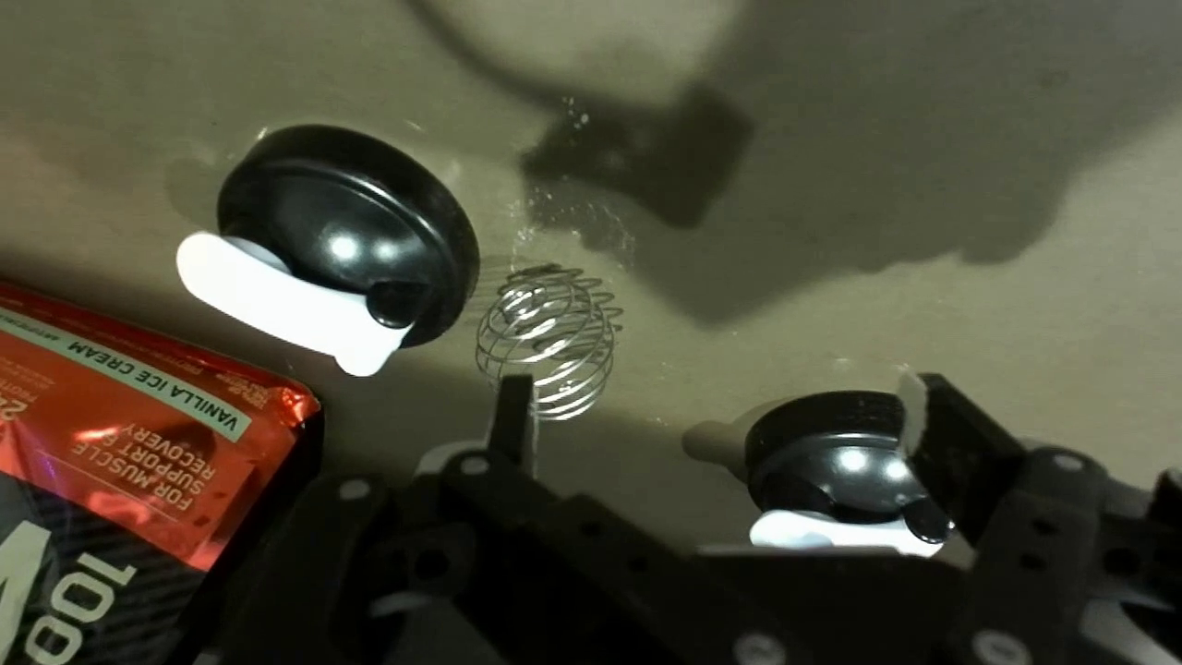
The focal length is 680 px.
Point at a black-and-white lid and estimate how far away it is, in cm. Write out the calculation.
Pixel: (346, 232)
Opposite edges: (289, 342), (388, 144)
Apparent size = √((388 − 289)² + (342 − 144)²) = 221 px
Actual size ≈ 8.1 cm
Depth = focal length × actual size / apparent size = 680 × 8.1 / 221 = 24.9 cm
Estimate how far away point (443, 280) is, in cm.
25.4
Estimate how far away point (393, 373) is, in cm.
34.0
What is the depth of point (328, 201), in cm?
23.2
